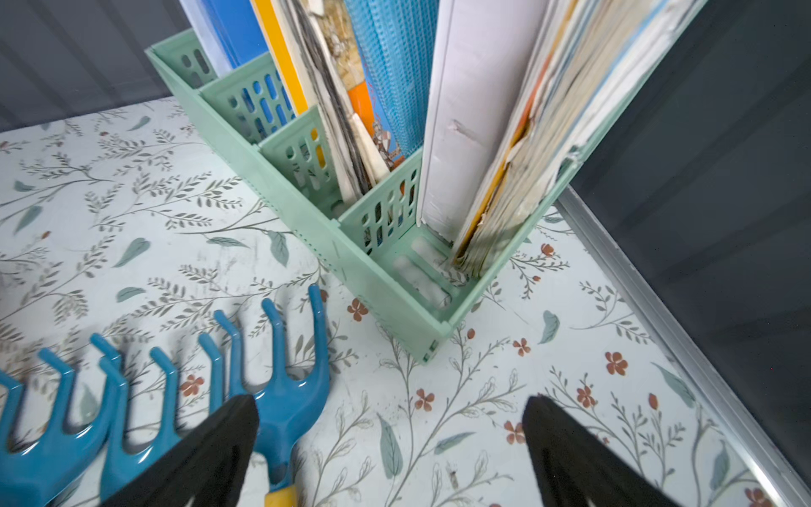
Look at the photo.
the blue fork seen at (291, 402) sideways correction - Left 7.2 cm
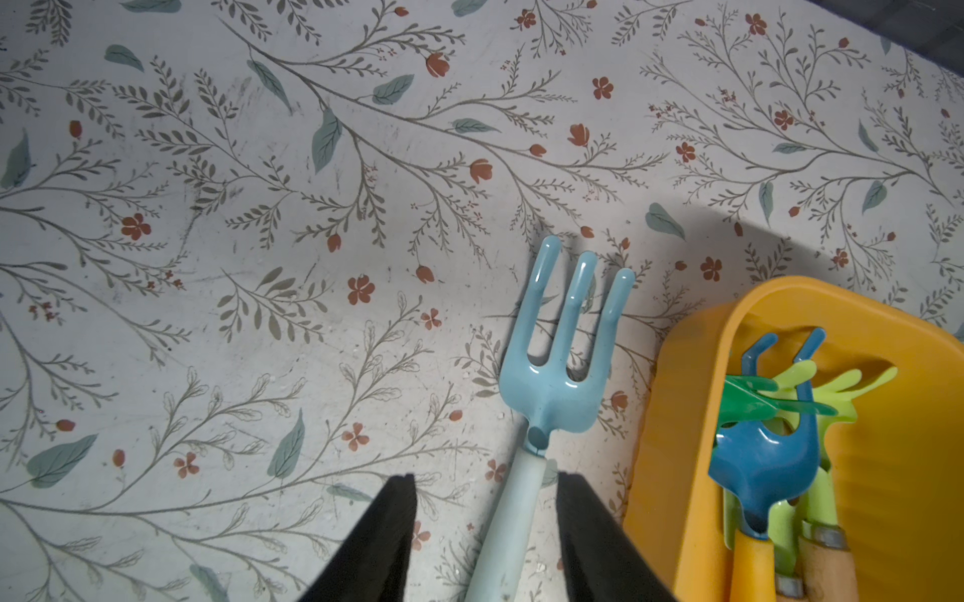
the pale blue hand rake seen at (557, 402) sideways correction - Right 4.6 cm
